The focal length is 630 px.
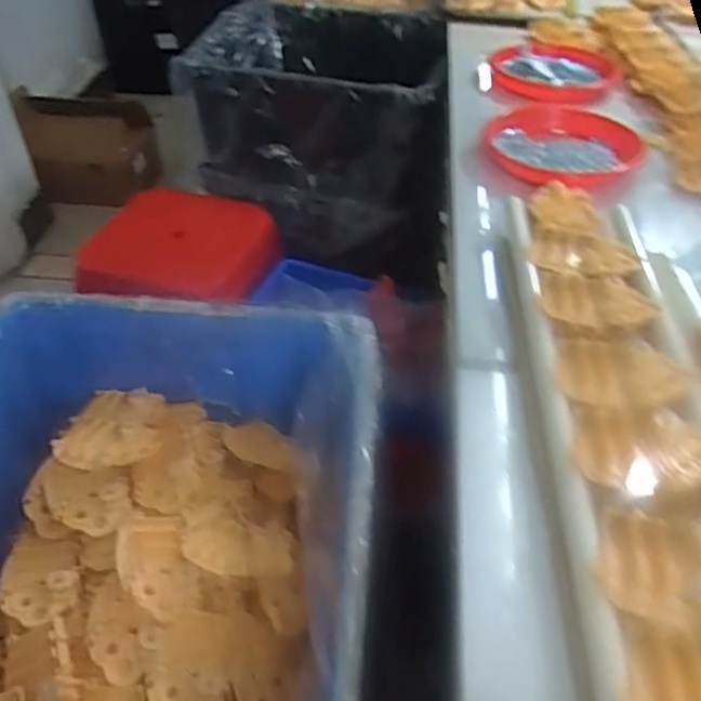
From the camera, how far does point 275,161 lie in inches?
52.15

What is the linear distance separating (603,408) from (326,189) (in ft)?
3.21

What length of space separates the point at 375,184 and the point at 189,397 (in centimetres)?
68.8

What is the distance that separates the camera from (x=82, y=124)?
233.8 cm

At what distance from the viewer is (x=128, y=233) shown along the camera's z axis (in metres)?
1.46

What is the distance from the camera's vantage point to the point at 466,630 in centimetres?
37.4

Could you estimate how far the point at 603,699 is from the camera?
1.076 feet

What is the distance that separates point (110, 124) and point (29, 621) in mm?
2098

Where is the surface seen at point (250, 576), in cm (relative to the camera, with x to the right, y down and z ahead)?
(-9.5, 21.3, 59.9)

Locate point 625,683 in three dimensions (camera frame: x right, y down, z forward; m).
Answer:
(0.144, 0.174, 0.332)

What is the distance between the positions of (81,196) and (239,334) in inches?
82.50

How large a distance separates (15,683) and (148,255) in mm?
1113

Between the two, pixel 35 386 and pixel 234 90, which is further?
pixel 234 90

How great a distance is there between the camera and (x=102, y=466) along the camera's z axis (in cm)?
66.0

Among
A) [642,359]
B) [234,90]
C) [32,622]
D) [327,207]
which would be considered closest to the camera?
[642,359]

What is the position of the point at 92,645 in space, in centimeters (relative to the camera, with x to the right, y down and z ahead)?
(-23.1, 26.4, 56.7)

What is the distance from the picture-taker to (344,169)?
1.30 meters

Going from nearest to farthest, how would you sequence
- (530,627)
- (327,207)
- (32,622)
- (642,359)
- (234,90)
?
(530,627) → (642,359) → (32,622) → (234,90) → (327,207)

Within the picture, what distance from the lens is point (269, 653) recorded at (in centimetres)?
57.6

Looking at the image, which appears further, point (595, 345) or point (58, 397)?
point (58, 397)

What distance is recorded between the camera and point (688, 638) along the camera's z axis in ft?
1.13

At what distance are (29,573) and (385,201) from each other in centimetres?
93.1

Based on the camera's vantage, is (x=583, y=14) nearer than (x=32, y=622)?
No
